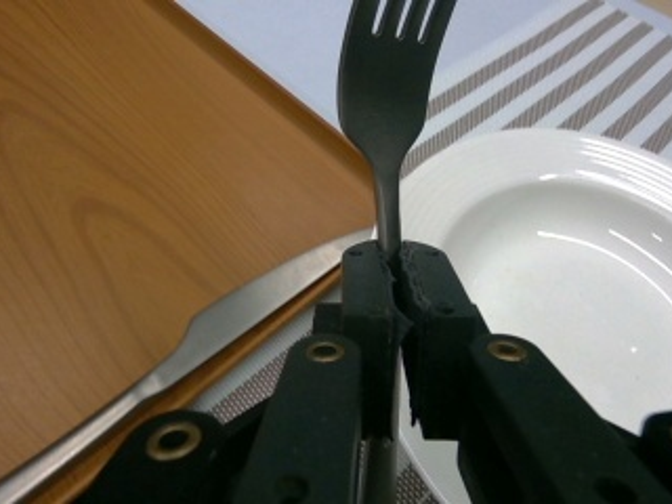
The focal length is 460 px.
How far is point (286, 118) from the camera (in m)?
0.264
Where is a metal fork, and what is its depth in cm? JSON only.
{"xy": [393, 34], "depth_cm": 9.7}
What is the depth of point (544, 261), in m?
0.225
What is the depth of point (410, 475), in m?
0.173
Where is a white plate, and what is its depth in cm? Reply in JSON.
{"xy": [622, 267], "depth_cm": 22.5}
